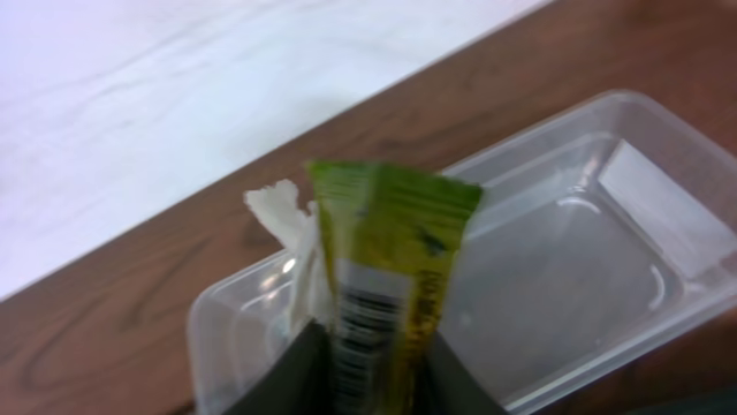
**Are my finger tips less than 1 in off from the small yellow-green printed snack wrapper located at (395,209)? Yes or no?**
No

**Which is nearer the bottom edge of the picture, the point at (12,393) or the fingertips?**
The point at (12,393)

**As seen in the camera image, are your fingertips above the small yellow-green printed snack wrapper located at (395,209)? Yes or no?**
No

